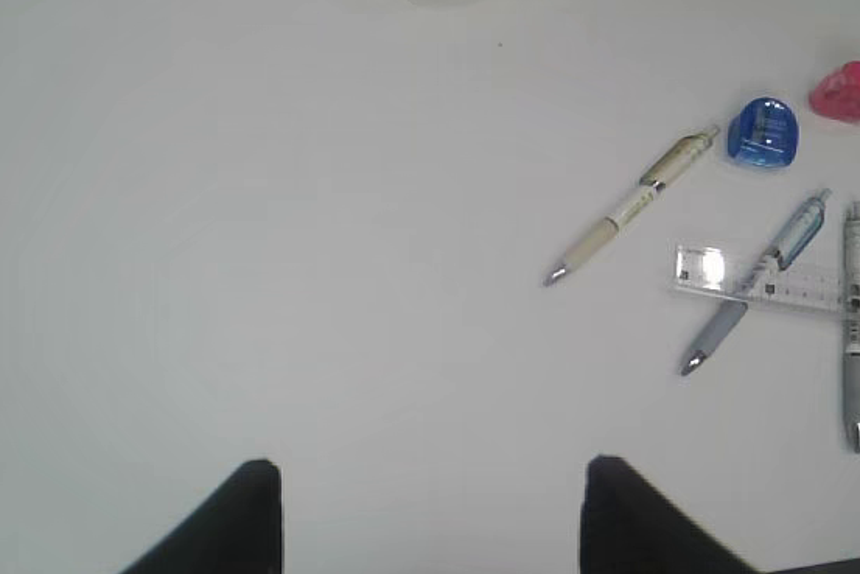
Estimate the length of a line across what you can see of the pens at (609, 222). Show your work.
Real size ≈ 14.5 cm
Endpoints: (543, 284), (711, 128)
Size in pixels = √((711 - 543)² + (284 - 128)²) = 229 px
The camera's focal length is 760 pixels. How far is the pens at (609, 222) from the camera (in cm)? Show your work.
Depth = focal length × real size / size in pixels = 760 × 14.5 / 229 = 48.1 cm
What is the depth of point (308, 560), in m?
0.403
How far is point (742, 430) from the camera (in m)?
0.431
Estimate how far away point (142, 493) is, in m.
0.408
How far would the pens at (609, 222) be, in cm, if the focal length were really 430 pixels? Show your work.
Depth = focal length × real size / size in pixels = 430 × 14.5 / 229 = 27.2 cm
